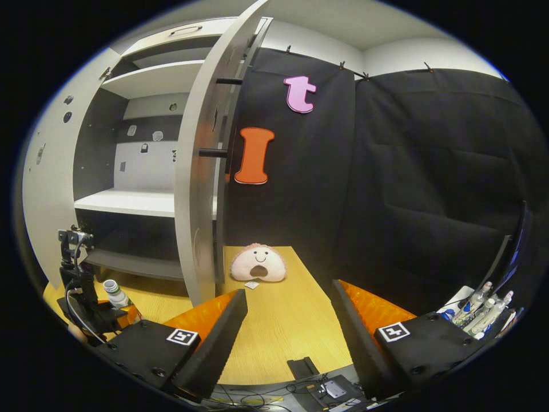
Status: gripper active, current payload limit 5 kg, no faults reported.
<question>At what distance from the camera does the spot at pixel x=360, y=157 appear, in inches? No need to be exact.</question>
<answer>38 inches</answer>
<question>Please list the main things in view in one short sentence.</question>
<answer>In view are an open cabinet with shelves, dark curtains, two colourful letters, a plush toy with a smiling face, a bottle and two gripper jaws.</answer>
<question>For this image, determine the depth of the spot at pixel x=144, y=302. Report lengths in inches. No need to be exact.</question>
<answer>16 inches</answer>
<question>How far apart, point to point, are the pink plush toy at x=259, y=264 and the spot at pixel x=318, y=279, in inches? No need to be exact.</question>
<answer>30 inches</answer>
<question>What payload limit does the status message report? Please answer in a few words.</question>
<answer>5 kg.</answer>
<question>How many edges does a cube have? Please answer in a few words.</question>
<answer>Twelve edges.</answer>
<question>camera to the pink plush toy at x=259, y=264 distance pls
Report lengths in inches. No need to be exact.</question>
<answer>25 inches</answer>
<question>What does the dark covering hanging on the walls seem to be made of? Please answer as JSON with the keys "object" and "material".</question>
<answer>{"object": "dark wall covering", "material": "fabric"}</answer>
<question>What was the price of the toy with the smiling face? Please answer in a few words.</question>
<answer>The photo cannot show its price.</answer>
